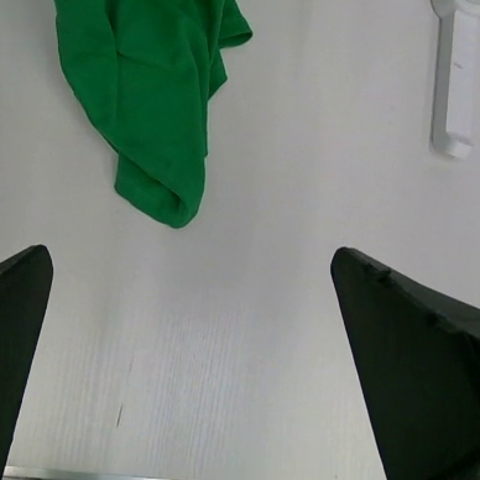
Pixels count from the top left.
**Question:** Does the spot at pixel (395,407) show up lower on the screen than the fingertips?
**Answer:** yes

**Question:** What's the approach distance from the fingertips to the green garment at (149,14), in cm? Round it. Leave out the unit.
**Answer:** 29

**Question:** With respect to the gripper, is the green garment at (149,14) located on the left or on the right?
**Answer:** left

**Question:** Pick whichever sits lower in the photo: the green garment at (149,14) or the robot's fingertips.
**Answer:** the robot's fingertips

